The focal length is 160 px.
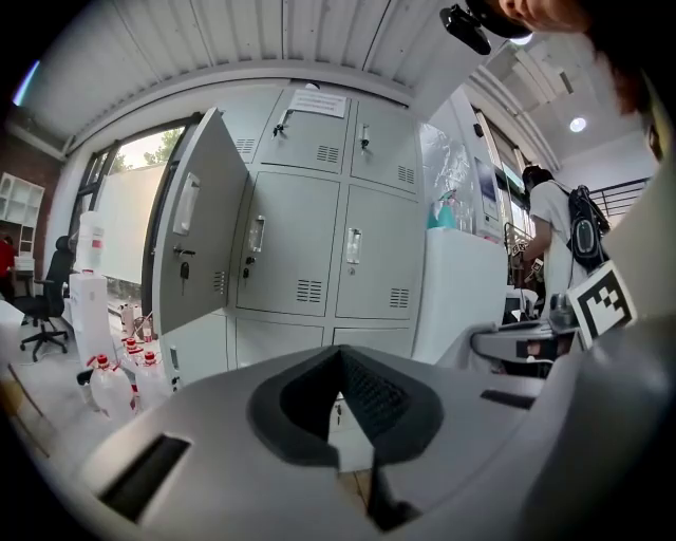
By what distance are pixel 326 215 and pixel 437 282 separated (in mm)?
426

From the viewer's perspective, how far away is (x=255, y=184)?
0.419 metres

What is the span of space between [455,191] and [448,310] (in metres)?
0.579

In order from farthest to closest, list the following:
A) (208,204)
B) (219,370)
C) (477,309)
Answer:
(477,309) → (219,370) → (208,204)

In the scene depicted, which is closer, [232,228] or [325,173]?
[232,228]

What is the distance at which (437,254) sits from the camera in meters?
0.498

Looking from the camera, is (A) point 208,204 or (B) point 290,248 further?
(B) point 290,248

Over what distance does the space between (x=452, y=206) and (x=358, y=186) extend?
17.91 inches

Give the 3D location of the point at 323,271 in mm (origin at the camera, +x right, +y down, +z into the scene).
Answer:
(-45, 3, 455)

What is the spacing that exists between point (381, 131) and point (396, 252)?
498 mm

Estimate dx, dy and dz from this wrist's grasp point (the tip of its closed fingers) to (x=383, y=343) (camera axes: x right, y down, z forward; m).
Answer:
(0.137, 0.187, 0.370)

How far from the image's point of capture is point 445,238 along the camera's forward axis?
485mm

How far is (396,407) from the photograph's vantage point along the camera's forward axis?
0.055 metres

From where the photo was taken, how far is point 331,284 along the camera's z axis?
45.8 cm

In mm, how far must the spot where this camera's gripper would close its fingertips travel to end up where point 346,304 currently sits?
360

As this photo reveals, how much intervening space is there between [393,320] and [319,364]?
468mm

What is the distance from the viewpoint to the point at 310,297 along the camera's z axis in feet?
1.460

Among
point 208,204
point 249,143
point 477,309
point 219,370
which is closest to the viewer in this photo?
point 208,204

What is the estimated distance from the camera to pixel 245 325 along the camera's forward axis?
15.93 inches

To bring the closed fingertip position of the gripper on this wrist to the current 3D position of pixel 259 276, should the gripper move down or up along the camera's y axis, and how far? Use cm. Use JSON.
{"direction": "up", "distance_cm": 3.6}

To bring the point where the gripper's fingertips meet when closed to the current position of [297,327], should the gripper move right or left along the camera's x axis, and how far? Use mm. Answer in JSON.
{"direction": "left", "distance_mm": 129}

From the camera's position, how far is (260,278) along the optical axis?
1.375 ft

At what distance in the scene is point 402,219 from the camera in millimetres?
513

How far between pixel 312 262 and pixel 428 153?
808 millimetres

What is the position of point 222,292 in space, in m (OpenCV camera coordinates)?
(-0.316, 0.060, 0.372)

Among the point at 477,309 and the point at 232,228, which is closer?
the point at 232,228

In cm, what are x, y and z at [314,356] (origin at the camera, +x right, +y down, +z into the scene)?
(-1.6, 5.4, 9.1)
